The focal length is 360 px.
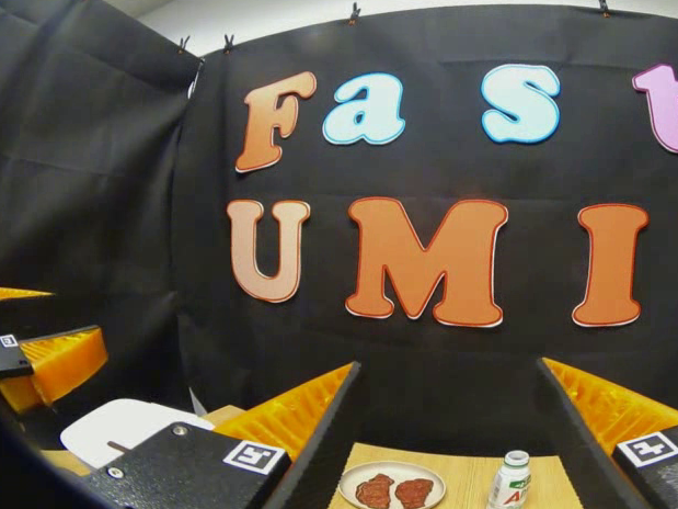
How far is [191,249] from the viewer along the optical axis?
1.187m

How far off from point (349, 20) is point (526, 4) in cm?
58.2

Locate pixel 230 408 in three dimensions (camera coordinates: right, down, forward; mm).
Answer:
(-389, 565, 1021)

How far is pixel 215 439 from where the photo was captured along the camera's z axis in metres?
0.087

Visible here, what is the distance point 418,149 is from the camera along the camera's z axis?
796mm

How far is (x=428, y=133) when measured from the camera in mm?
787

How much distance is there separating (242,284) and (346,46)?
34.93 inches

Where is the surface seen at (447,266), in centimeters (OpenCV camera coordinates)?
(23.4, 3.1, 74.6)

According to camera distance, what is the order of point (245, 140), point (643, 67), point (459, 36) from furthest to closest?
point (245, 140) > point (459, 36) > point (643, 67)

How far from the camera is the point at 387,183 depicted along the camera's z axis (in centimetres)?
82.7

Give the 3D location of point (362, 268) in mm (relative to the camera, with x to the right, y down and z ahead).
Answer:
(54, 37, 845)

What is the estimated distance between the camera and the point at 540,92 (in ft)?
2.148

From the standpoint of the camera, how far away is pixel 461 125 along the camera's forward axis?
0.749m

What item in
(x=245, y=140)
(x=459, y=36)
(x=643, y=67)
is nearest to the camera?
(x=643, y=67)

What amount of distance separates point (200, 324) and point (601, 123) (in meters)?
1.392

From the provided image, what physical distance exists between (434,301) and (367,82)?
0.688 m

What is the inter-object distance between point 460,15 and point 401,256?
811 millimetres

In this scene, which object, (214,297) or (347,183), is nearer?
(347,183)

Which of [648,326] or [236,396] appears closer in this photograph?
[648,326]

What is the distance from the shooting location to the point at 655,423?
0.205ft

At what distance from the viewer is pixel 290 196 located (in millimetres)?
971

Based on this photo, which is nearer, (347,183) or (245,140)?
(347,183)

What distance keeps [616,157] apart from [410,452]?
94.1cm
